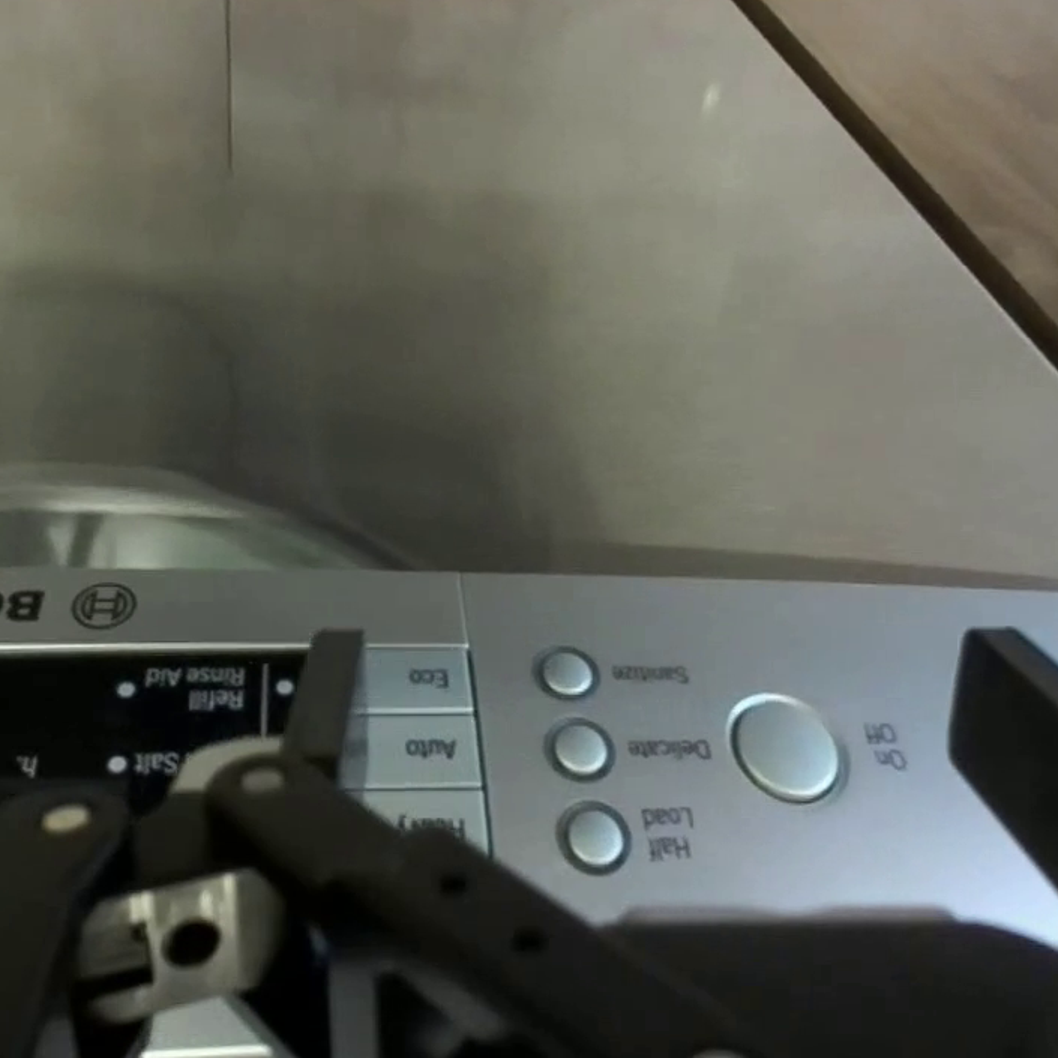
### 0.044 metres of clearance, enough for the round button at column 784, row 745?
Yes.

